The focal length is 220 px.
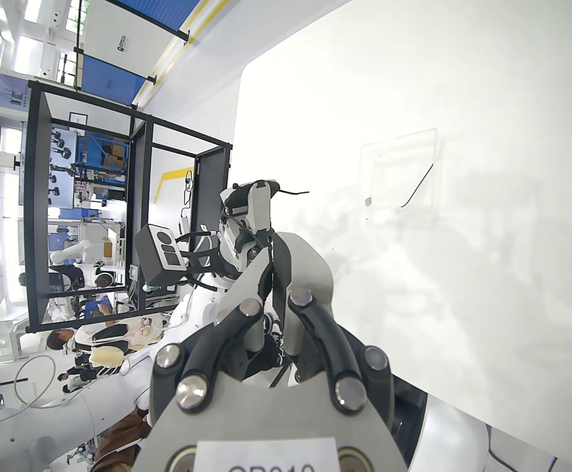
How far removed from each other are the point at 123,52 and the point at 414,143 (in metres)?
5.31

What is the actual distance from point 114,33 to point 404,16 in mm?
4924

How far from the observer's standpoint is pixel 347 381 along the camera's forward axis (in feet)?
0.19

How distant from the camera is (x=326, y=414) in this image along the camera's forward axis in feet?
0.18

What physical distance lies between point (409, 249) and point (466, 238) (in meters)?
0.07

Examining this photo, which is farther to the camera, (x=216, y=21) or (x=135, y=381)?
(x=216, y=21)

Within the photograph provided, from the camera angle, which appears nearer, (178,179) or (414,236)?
(414,236)

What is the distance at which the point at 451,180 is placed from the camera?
256 mm

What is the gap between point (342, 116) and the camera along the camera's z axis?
0.37m

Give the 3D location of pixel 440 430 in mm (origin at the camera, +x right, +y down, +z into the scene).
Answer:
(407, 480, 497)

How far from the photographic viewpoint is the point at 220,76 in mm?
2327

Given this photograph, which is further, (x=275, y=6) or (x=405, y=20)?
(x=275, y=6)

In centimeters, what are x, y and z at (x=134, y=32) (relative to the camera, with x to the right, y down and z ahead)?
(-229.4, -327.7, 304.9)

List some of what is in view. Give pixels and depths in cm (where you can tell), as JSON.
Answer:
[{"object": "white table", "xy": [446, 66], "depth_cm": 25.5}, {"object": "thin curved black strip", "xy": [423, 177], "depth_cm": 27.8}, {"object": "clear square sheet", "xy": [393, 152]}, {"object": "thin black zip tie", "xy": [292, 193]}]

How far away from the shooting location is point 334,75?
0.39 m

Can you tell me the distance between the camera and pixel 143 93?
14.501 feet

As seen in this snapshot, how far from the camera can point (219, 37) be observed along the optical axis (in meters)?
2.42

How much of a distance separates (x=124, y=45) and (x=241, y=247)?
5164 mm
